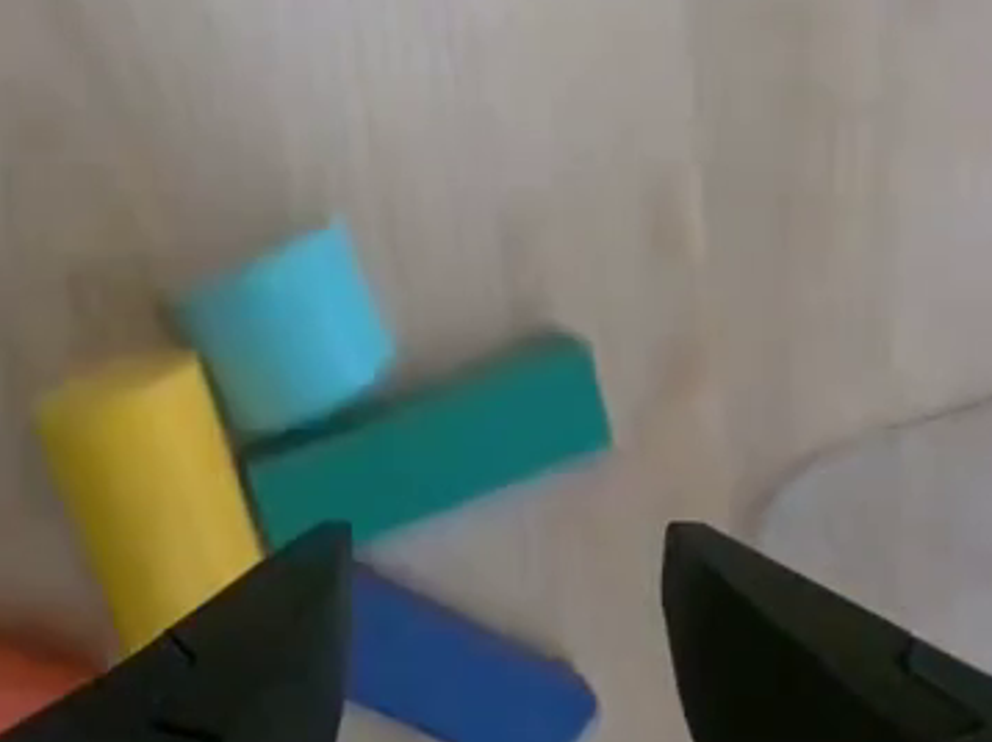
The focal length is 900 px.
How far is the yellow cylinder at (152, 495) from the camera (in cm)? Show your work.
Real size: about 2.9 cm
Endpoints: (73, 524), (235, 467)
Apparent size = sqrt((235 - 73)^2 + (524 - 467)^2) = 172 px
Distance from the camera = focal length * real size / apparent size = 900 * 2.9 / 172 = 15.2 cm
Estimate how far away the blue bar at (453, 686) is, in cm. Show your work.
Real size: about 2.7 cm
Endpoints: (429, 736), (484, 624)
Apparent size = sqrt((484 - 429)^2 + (736 - 624)^2) = 125 px
Distance from the camera = focal length * real size / apparent size = 900 * 2.7 / 125 = 19.4 cm
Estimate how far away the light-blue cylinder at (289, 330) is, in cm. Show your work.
Real size: about 3.2 cm
Endpoints: (253, 257), (331, 413)
Apparent size = sqrt((331 - 253)^2 + (413 - 257)^2) = 174 px
Distance from the camera = focal length * real size / apparent size = 900 * 3.2 / 174 = 16.6 cm
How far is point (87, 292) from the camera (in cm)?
16.5
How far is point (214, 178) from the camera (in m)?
0.165
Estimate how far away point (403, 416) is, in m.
0.177
